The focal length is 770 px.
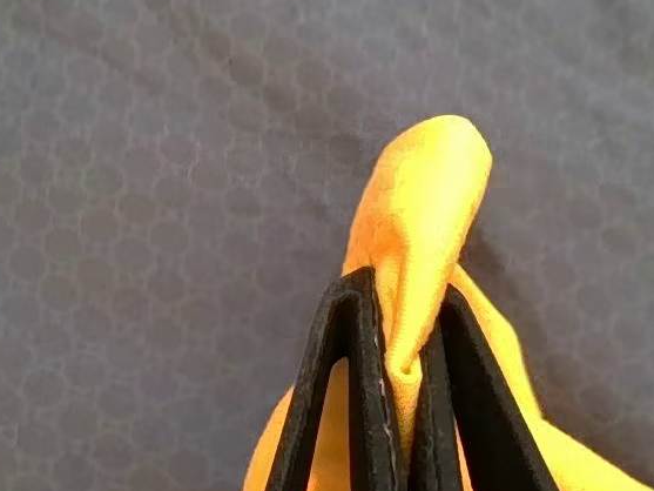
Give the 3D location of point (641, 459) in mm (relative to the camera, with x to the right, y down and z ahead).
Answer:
(56, 38, 133)

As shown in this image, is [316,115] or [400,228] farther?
[316,115]

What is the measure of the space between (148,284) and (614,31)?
10.8cm

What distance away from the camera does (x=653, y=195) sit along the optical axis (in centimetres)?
15.0

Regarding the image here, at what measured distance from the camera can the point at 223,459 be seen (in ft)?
0.436

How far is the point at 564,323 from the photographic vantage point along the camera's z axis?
0.141 metres

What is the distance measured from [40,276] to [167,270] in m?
0.024

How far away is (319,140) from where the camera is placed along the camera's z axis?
0.153 meters

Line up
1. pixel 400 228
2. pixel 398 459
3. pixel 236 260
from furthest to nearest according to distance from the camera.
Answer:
pixel 236 260
pixel 400 228
pixel 398 459

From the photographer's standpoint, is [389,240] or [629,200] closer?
[389,240]

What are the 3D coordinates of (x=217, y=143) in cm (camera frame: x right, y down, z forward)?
(-2.2, -2.0, 15.3)

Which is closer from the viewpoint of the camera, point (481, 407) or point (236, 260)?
point (481, 407)

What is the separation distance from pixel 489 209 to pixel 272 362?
0.167 ft

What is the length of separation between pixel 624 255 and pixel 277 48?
0.262 feet

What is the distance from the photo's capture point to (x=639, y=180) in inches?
5.93

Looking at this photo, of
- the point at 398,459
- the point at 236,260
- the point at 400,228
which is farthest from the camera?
the point at 236,260

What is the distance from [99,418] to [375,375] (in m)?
0.060

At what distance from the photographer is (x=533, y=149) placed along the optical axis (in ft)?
0.501

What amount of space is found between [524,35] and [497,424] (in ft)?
0.311

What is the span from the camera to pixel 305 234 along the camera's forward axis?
0.147 m

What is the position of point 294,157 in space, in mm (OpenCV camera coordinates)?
(-6, -17, 152)

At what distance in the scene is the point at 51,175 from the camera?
150 mm

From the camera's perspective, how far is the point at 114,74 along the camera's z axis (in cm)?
15.8
